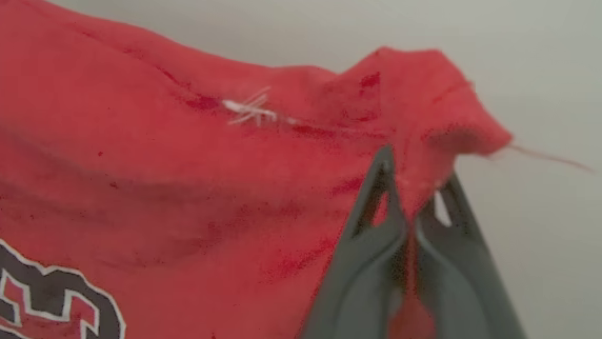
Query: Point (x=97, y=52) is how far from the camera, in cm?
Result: Around 20.1 cm.
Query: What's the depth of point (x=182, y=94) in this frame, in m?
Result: About 0.187 m.
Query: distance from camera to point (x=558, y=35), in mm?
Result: The depth is 234 mm.
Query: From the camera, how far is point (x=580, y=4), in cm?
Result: 22.1 cm, roughly.
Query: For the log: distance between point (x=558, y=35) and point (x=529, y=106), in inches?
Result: ~1.7 in
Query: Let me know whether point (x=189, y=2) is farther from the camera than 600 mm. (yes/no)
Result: no
